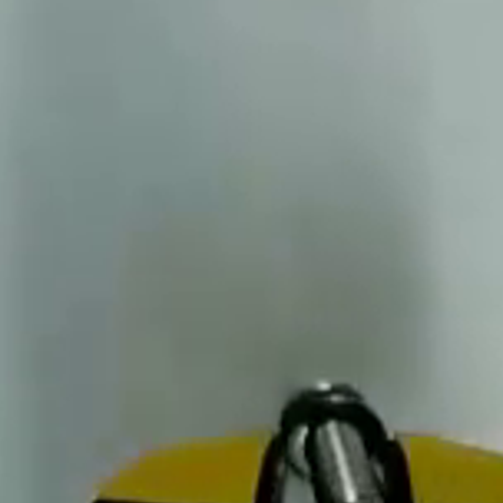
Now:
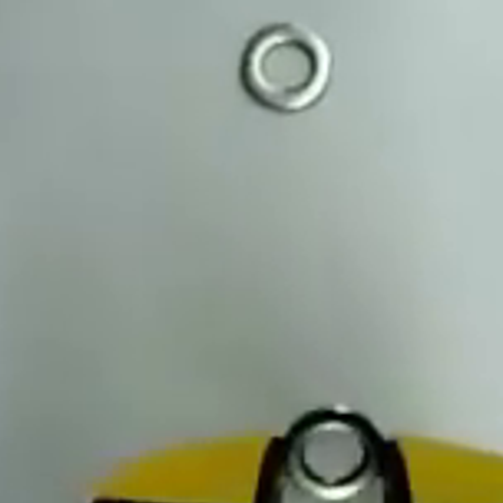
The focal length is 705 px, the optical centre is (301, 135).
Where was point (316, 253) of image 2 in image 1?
out of view
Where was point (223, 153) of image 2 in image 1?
out of view
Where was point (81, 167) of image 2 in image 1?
out of view
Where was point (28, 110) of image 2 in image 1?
out of view
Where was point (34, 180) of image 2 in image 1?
out of view
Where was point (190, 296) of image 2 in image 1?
out of view
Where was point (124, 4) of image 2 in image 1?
out of view
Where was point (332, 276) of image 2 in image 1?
out of view
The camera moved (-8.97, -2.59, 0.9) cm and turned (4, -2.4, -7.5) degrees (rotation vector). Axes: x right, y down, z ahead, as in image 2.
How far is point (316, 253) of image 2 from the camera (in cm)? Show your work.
Match in image 1: out of view, so can't triangulate
Estimated depth ~ 13.9 cm
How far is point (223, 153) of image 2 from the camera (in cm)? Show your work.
Match in image 1: out of view, so can't triangulate
Estimated depth ~ 14.4 cm
